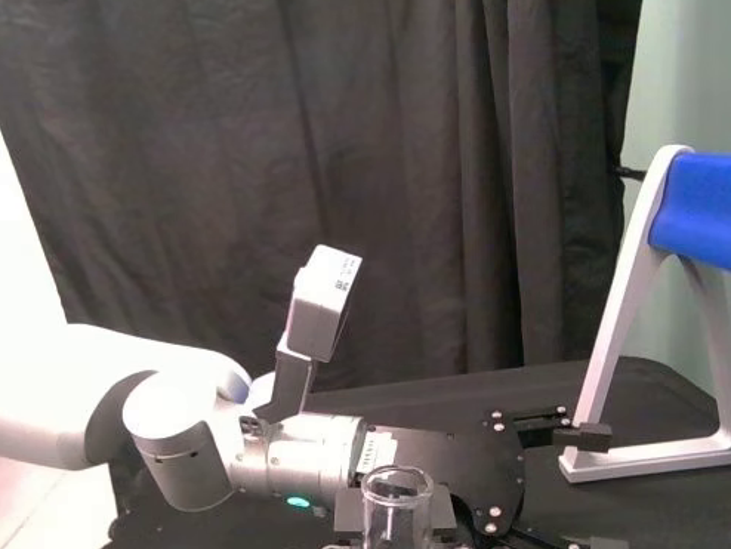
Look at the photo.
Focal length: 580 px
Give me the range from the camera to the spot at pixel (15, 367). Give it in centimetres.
39.0 centimetres

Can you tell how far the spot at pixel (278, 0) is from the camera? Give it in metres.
1.106 metres

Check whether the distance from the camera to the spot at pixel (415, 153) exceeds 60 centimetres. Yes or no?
yes

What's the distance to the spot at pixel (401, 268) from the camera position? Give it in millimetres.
1205 millimetres

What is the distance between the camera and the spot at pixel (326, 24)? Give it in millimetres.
1109 millimetres

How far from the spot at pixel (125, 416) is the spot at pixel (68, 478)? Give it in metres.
1.896 metres

